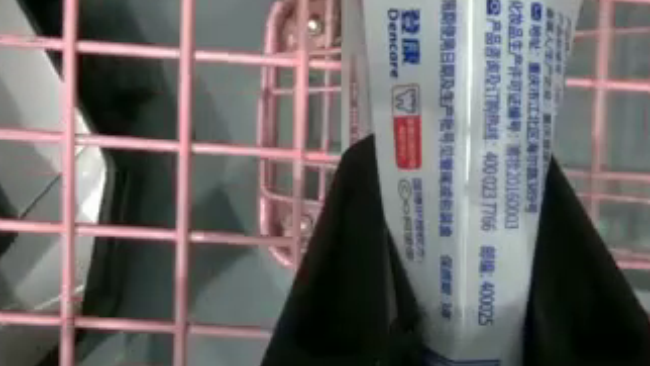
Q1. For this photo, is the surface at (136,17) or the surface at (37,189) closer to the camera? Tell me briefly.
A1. The nearer one is the surface at (37,189).

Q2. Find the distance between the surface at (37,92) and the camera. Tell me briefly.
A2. Its depth is about 56.1 cm.

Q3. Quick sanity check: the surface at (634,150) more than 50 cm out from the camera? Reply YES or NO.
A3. YES

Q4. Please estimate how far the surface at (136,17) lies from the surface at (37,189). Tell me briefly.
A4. About 26.1 cm apart.

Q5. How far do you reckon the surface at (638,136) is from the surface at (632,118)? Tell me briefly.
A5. About 2.3 cm, straight-line.

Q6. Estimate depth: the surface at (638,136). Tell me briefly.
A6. Estimated at 74.2 cm.

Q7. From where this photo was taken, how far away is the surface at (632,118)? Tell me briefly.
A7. Roughly 73.9 cm.

